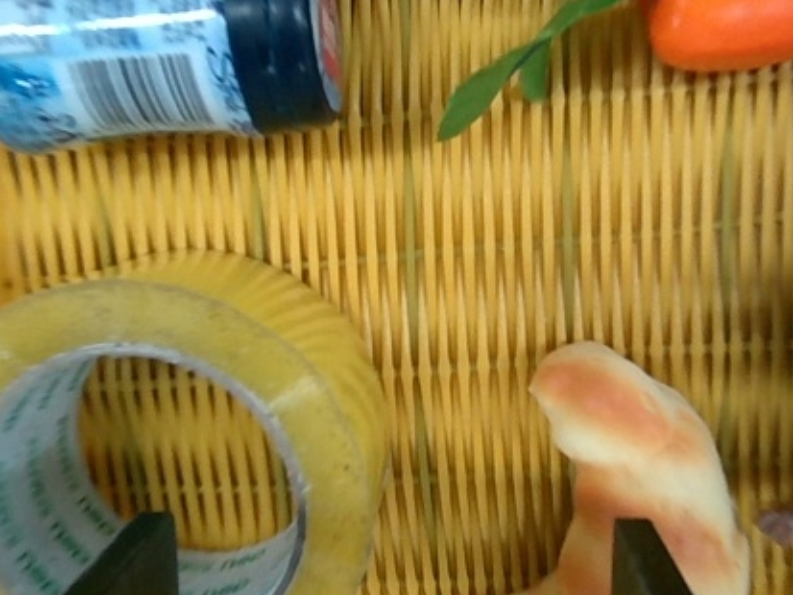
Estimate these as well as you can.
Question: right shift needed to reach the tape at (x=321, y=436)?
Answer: no

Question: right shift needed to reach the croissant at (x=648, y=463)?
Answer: yes

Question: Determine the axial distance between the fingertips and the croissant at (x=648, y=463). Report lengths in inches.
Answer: 0.9 inches

